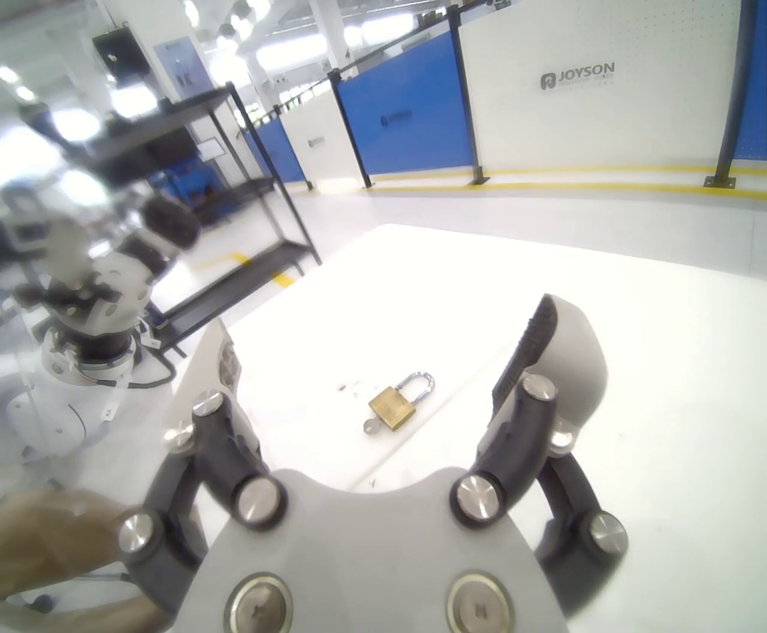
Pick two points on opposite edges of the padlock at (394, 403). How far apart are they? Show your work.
Actual span ≈ 9.7 cm
Opposite edges: (365, 432), (428, 373)
Apparent span = √((428 - 365)² + (432 - 373)²) = 86 px
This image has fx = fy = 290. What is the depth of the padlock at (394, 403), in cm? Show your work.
Distance from the camera = focal length × actual span / apparent span = 290 × 9.7 / 86 = 32.7 cm
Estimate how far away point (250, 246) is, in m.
3.088
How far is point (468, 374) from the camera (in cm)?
32.5
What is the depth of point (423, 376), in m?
0.343
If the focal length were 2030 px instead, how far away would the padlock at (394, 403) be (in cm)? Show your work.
Distance from the camera = focal length × actual span / apparent span = 2030 × 9.7 / 86 = 229.0 cm
